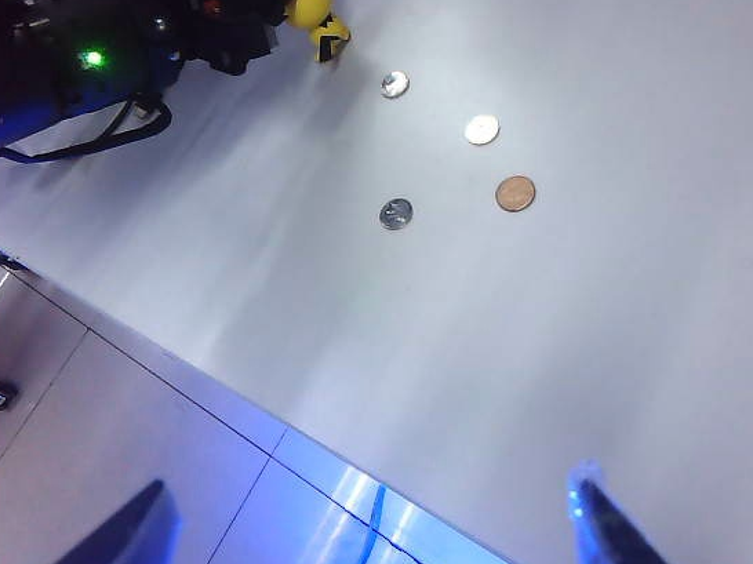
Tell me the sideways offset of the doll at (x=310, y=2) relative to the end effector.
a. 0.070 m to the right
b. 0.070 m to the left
b
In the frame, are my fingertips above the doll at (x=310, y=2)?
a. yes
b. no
b
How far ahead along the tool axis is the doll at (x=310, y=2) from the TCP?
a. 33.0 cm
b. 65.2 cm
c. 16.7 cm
a
